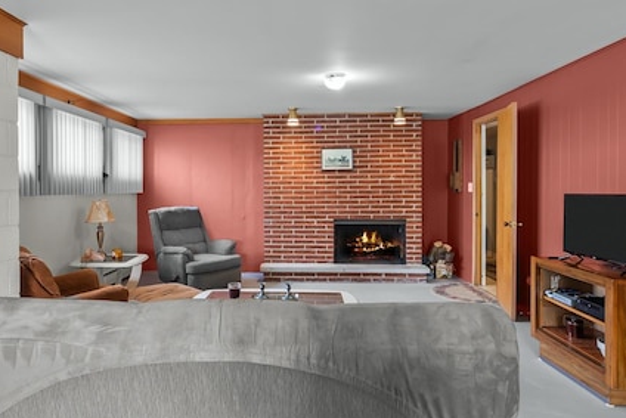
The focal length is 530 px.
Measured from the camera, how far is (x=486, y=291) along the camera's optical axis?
21.0 feet

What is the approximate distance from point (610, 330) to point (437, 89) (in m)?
3.13

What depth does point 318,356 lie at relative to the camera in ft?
5.55

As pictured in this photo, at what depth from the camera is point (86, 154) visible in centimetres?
560

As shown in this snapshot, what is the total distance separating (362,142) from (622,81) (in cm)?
372

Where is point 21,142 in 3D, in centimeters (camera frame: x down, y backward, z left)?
(-55, -427, 240)

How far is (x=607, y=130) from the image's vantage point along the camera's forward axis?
158 inches

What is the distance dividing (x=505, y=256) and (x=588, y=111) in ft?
5.25

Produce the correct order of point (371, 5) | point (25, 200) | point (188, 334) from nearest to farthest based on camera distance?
1. point (188, 334)
2. point (371, 5)
3. point (25, 200)

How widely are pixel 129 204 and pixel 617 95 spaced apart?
19.1 ft

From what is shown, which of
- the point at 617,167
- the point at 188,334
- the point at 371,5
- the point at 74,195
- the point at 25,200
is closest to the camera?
the point at 188,334

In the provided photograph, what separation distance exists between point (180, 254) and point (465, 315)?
444cm

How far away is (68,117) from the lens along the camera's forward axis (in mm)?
5183

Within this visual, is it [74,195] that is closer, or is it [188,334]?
[188,334]

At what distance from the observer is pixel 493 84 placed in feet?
17.6

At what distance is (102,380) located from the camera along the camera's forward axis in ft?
5.50

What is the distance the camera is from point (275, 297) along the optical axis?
4.06 metres

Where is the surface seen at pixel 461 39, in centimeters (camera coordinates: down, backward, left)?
(-116, -376, -101)

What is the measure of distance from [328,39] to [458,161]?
162 inches

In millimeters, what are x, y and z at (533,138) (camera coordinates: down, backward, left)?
(-662, -5177, -2063)

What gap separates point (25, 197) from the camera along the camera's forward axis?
4491 millimetres

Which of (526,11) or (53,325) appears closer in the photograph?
(53,325)

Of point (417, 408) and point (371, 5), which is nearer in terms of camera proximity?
point (417, 408)
